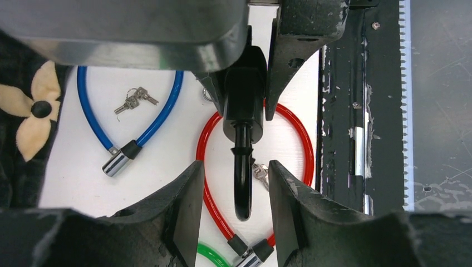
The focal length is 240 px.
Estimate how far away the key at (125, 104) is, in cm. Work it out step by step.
True span ≈ 4.0 cm
Opposite edges: (114, 111), (137, 99)
Apparent span = sqrt((137 - 114)^2 + (111 - 99)^2) = 26 px
Depth = focal length * true span / apparent span = 240 * 4.0 / 26 = 36.9 cm
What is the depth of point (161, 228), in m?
0.065
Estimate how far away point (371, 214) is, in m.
0.327
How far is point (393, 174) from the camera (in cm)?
33.2
